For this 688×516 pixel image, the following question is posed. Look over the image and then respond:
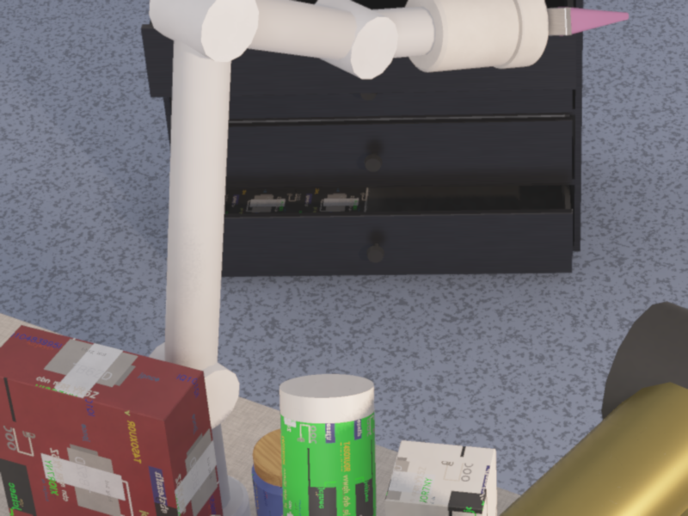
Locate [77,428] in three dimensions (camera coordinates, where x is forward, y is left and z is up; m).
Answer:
(1.415, 0.195, -0.125)

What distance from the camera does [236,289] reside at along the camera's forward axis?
3.039m

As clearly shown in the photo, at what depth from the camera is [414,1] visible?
161.1 cm

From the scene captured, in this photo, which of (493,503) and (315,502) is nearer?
(315,502)

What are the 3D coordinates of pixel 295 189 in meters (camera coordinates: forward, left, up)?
(3.176, 0.080, 0.112)

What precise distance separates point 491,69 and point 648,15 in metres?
1.049

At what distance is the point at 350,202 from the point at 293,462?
2.020 meters

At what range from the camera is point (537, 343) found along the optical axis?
2.882 metres

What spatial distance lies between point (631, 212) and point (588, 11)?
153.9 centimetres

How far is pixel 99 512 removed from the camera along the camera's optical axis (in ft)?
4.796

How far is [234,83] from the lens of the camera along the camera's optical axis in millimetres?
2740

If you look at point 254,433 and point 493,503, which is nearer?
point 493,503

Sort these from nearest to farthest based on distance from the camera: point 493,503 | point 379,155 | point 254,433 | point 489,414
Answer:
point 493,503 < point 254,433 < point 489,414 < point 379,155

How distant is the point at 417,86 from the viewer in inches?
107.18

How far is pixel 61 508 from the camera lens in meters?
1.479

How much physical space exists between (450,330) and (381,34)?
1.403 metres

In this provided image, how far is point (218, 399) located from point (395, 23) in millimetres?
339

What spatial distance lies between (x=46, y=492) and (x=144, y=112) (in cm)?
206.7

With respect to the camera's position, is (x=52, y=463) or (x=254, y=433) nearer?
(x=52, y=463)

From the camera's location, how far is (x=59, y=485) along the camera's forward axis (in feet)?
4.802

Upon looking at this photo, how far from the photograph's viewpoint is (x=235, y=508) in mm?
1571

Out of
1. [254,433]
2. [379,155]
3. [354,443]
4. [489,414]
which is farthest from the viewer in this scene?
[379,155]

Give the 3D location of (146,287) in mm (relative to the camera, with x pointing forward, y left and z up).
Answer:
(3057, 312, -47)
